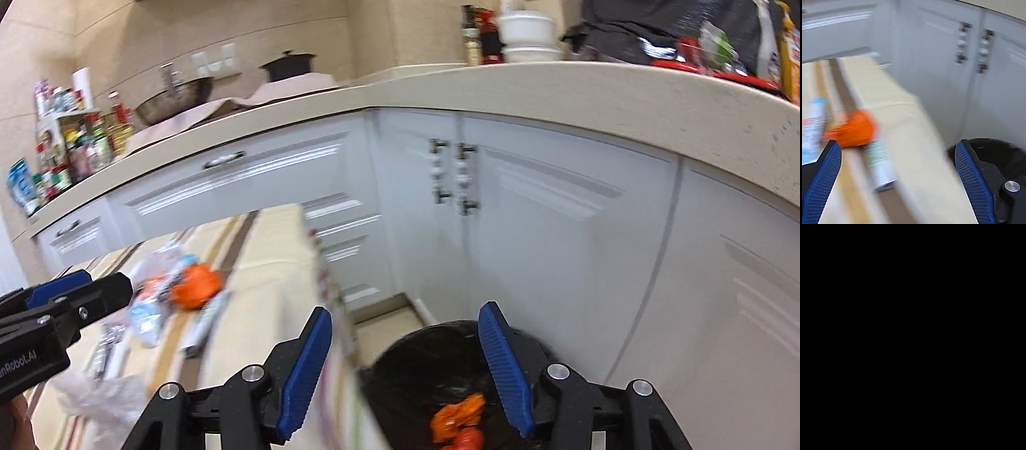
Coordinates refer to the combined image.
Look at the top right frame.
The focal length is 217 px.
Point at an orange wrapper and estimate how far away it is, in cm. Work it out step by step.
Position in the image: (854, 131)
Edges: (843, 121), (866, 145)
Span in the image = sqrt((866 - 843)^2 + (145 - 121)^2) = 33 px
True span ≈ 3.8 cm
Depth = focal length * true span / span in the image = 217 * 3.8 / 33 = 25.0 cm
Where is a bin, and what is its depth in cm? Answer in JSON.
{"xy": [1014, 161], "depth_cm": 47.3}
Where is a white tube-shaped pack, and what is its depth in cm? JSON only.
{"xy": [881, 165], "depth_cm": 21.7}
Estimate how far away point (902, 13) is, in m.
0.791
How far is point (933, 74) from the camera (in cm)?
74.4
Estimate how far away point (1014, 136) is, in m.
0.502
